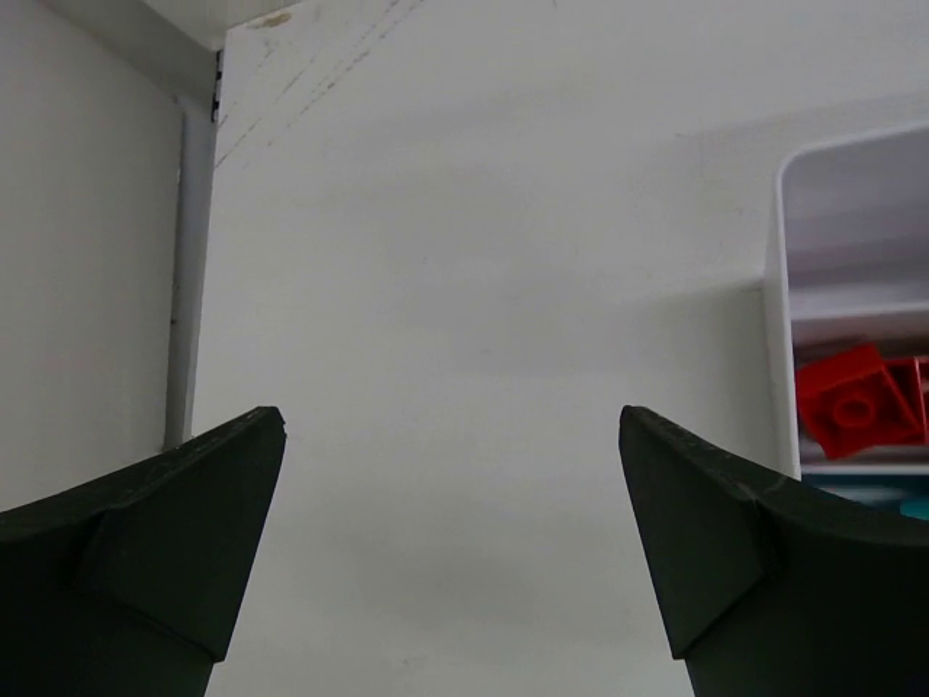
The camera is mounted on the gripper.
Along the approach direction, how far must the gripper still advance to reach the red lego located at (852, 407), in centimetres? 3.6
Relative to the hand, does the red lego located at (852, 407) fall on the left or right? right
